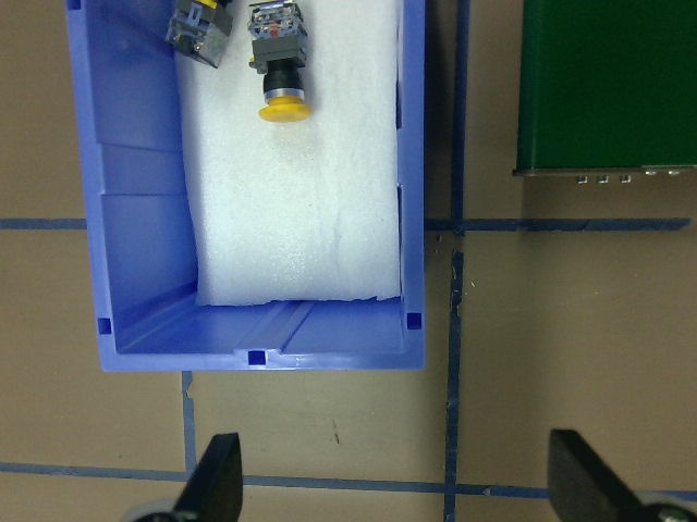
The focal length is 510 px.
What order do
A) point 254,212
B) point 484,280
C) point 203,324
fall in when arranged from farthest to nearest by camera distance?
point 484,280 > point 254,212 > point 203,324

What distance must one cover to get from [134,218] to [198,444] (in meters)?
0.25

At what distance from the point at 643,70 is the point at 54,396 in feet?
1.84

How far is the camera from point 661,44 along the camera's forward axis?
1.057 feet

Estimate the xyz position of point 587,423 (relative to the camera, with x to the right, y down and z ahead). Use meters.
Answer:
(0.203, 0.143, 0.447)

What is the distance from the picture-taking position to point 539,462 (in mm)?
458

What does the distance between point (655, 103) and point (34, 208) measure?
0.50m

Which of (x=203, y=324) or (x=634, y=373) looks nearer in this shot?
(x=203, y=324)

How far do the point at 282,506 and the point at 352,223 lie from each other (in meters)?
0.29

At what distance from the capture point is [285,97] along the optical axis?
363 mm

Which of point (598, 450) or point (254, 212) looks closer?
point (254, 212)

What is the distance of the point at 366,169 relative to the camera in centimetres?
38.9

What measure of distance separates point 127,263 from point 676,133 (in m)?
0.37

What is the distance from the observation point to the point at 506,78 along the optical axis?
15.61 inches

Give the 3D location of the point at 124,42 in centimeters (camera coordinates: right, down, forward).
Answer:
(-15.6, -14.7, 34.0)

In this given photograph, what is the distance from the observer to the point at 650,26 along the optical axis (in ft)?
1.05

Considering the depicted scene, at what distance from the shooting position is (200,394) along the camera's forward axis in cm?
47.3

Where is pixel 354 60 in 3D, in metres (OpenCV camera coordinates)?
(-0.002, -0.151, 0.379)

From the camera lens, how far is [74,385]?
19.01 inches

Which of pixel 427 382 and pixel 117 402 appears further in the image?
pixel 117 402

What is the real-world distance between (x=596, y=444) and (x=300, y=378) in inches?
10.64

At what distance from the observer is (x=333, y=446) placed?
1.548 feet

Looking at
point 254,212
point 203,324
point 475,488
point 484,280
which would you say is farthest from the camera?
point 475,488
